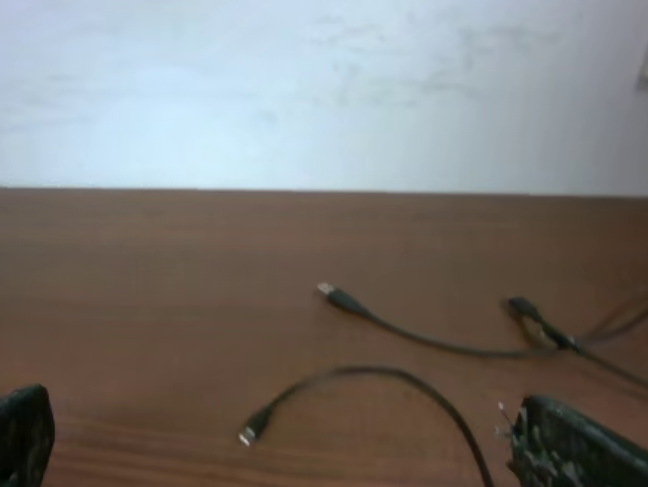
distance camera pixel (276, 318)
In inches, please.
15.7 in.
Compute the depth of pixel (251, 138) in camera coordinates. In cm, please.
60.6 cm.
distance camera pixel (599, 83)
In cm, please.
55.8 cm.
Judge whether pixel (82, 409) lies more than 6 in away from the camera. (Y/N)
Y.
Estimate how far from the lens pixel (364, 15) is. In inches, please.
21.0 in.
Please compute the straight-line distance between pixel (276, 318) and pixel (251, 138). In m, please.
0.290 m.
